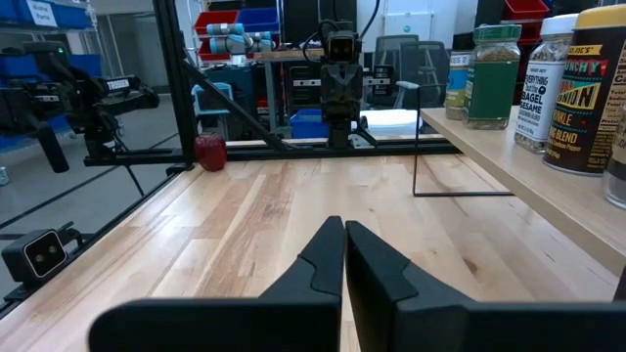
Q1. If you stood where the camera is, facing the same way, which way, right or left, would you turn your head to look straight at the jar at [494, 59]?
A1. right

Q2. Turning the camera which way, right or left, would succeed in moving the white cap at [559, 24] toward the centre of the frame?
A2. right

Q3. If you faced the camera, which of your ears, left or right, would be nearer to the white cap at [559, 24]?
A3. left

